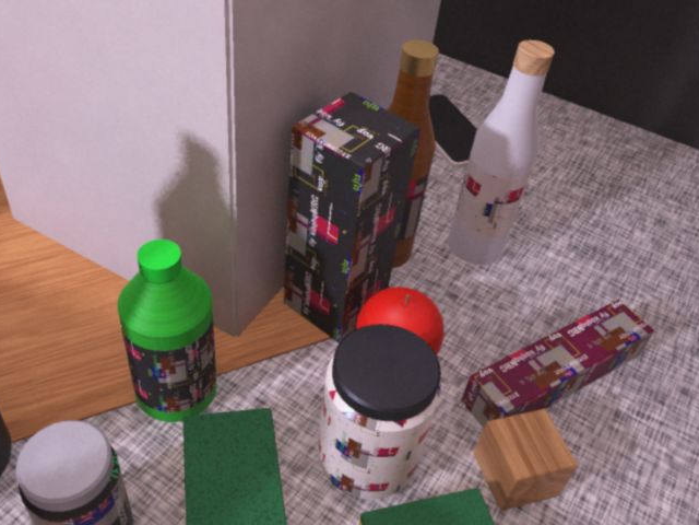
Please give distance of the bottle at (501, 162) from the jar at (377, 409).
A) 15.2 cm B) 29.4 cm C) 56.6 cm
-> B) 29.4 cm
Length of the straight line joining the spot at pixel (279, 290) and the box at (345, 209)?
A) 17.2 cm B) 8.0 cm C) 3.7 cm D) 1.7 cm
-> A) 17.2 cm
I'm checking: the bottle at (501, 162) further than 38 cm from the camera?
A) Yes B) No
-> A) Yes
